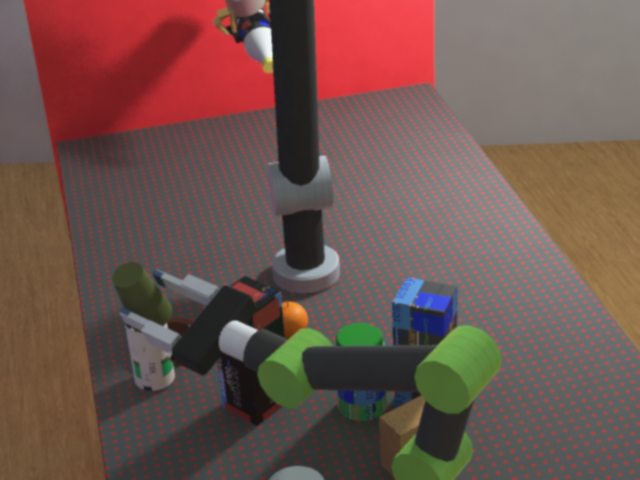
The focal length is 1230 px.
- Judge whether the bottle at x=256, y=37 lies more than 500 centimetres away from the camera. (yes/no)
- No.
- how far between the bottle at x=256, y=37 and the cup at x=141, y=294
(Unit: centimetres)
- 83 centimetres.
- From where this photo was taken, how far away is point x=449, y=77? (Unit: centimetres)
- 421 centimetres.
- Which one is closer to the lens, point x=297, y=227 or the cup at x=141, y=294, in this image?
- The cup at x=141, y=294.
